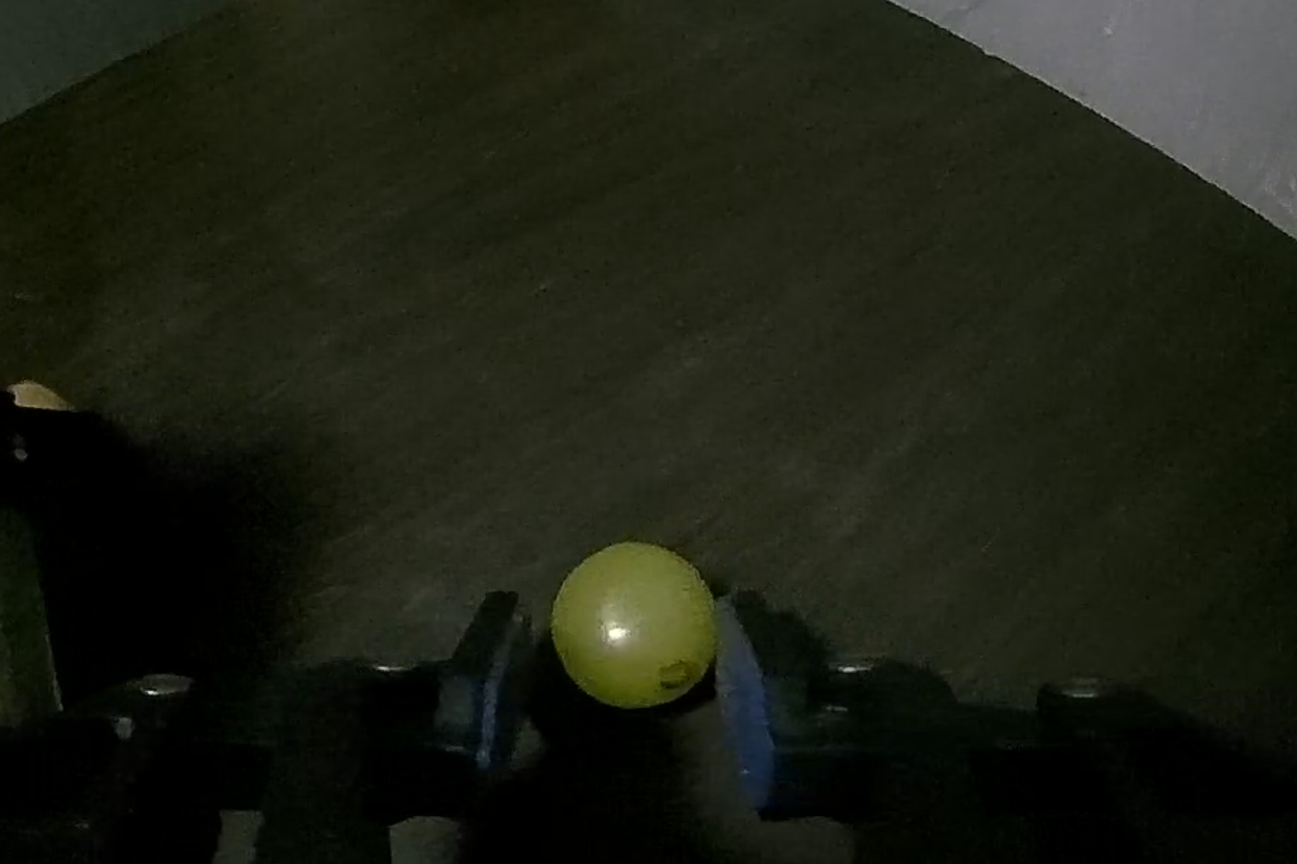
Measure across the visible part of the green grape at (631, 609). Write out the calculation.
Physical size ≈ 2.6 cm
Endpoints: (625, 542), (641, 709)
Size in pixels = √((641 − 625)² + (709 − 542)²) = 168 px
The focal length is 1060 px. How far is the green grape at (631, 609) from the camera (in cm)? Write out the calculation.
Distance from the camera = focal length × physical size ÷ size in pixels = 1060 × 2.6 ÷ 168 = 16.4 cm
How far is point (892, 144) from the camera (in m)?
0.265
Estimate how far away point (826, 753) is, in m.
0.096
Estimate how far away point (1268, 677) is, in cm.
14.9
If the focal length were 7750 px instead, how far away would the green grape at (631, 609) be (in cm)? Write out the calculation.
Distance from the camera = focal length × physical size ÷ size in pixels = 7750 × 2.6 ÷ 168 = 119.9 cm
